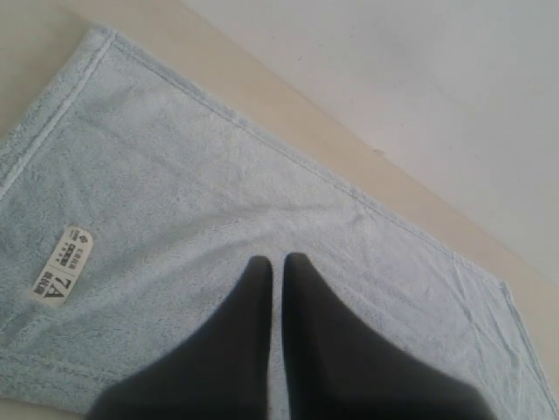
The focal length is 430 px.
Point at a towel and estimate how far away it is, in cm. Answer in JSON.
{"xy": [123, 153], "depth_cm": 37.1}
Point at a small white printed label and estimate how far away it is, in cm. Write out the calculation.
Pixel: (53, 286)
Edge pixels: (49, 259), (78, 275)
Span in pixels = sqrt((78 - 49)**2 + (275 - 259)**2) = 33 px
True span ~ 2.0 cm
Distance from the camera = focal length * true span / span in pixels = 430 * 2.0 / 33 = 26.1 cm
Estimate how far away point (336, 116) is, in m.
0.722
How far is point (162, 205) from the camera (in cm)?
36.4
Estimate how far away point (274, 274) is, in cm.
10.2
